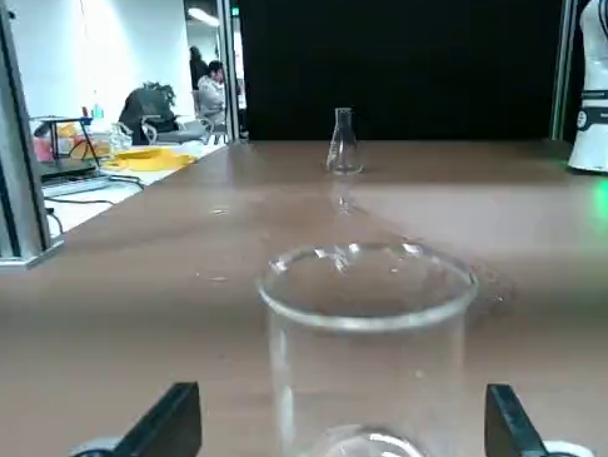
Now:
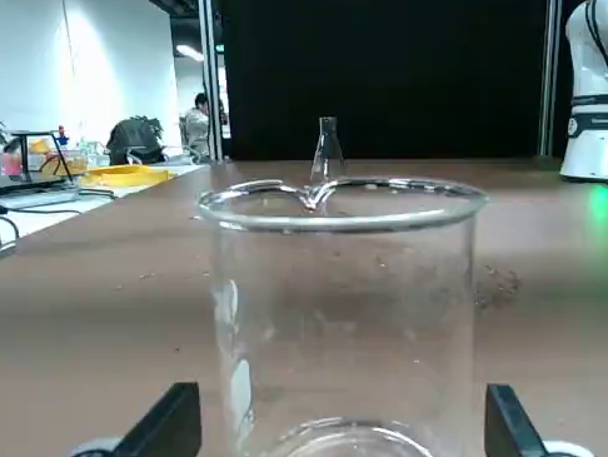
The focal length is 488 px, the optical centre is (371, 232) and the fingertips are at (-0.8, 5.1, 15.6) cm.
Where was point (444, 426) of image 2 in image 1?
[441, 436]
